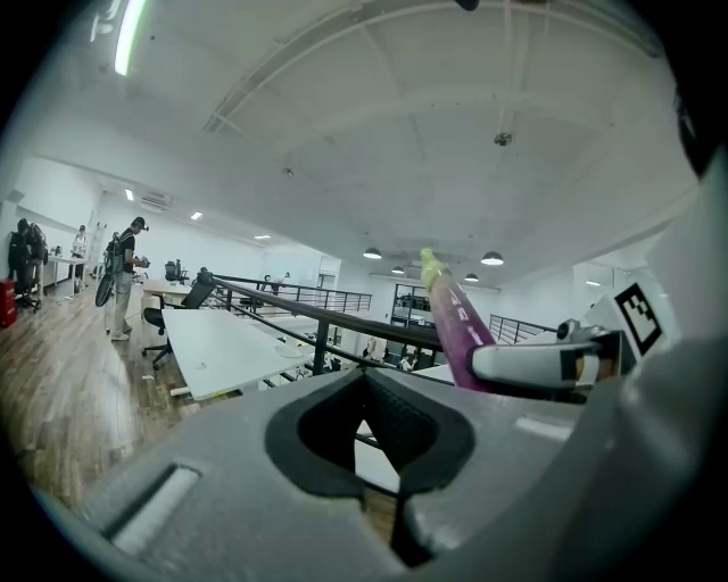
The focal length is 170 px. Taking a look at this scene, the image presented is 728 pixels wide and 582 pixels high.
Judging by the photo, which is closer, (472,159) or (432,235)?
(472,159)

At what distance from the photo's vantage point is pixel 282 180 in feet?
10.34

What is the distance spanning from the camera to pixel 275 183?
10.067 ft

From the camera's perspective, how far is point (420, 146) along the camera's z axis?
2.39m

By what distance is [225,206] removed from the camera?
8.037ft

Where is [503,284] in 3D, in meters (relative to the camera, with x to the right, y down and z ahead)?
(6.764, -0.242, 7.079)

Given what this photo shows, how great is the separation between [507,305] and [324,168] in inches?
335.52

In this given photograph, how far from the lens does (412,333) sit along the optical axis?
821mm

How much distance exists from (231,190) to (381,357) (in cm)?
916.0

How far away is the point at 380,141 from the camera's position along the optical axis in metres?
2.44

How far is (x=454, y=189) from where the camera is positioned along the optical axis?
3.20m

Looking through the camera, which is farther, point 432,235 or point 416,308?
point 416,308

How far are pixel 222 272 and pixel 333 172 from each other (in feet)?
21.98

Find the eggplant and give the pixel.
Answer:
[455, 324]

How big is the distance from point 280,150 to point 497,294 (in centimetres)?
971.8

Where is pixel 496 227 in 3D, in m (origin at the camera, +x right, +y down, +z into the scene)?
(3.778, -1.782, 4.076)

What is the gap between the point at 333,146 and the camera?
259.0cm

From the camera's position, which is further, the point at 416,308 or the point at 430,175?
the point at 416,308
